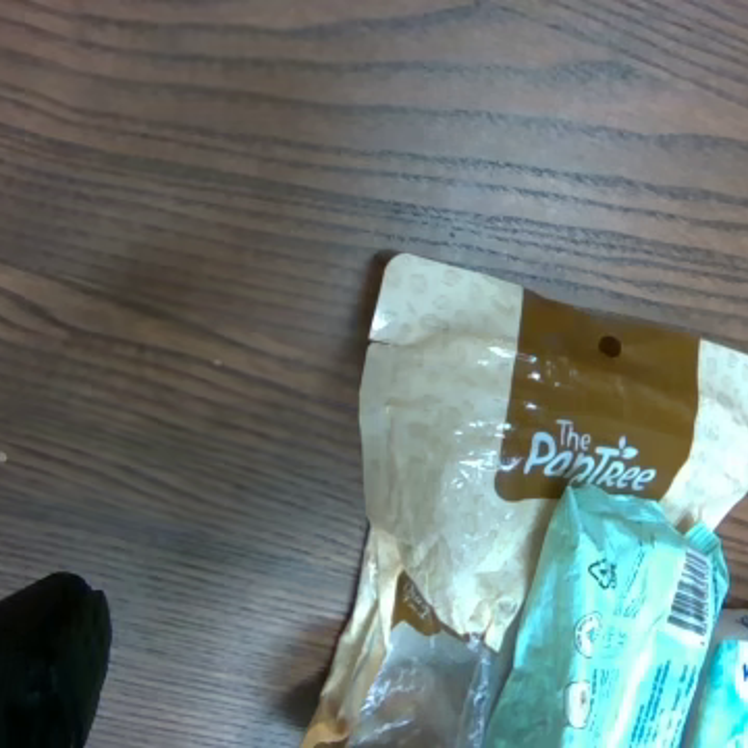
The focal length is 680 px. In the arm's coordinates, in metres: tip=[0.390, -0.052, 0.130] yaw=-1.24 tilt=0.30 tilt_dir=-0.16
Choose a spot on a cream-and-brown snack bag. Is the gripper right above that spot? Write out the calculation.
Cream-and-brown snack bag: at (532, 395)
Going straight down, the gripper lands at: (370, 422)
Error right in the picture ≈ 0.047 m
Error up in the picture ≈ 0.008 m
Picture right, in the arm's axes = (cos(yaw), sin(yaw)) = (cos(-1.24), sin(-1.24)) = (0.325, -0.946)
Picture up, in the arm's axes = (-sin(yaw), cos(yaw)) = (0.946, 0.325)
Move = error right · picture right + error up · picture up = 0.047 · (0.325, -0.946) + 0.008 · (0.946, 0.325) = (0.023, -0.042) m
Goal = tip + move = (0.390, -0.052) + (0.023, -0.042) = (0.413, -0.094) m
Length of the move = √(0.023² + (-0.042)²) = 0.048 m
Lined up (within 0.02 m)? 0.048 ≥ 0.02, so no
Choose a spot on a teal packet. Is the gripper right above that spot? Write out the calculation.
Teal packet: at (628, 591)
Going straight down, the gripper lands at: (370, 422)
Error right in the picture ≈ 0.075 m
Error up in the picture ≈ -0.049 m
Picture right, in the arm's axes = (cos(yaw), sin(yaw)) = (cos(-1.24), sin(-1.24)) = (0.325, -0.946)
Picture up, in the arm's axes = (-sin(yaw), cos(yaw)) = (0.946, 0.325)
Move = error right · picture right + error up · picture up = 0.075 · (0.325, -0.946) + (-0.049) · (0.946, 0.325) = (-0.022, -0.087) m
Goal = tip + move = (0.390, -0.052) + (-0.022, -0.087) = (0.368, -0.139) m
Length of the move = √((-0.022)² + (-0.087)²) = 0.090 m
Lined up (within 0.02 m)? 0.090 ≥ 0.02, so no
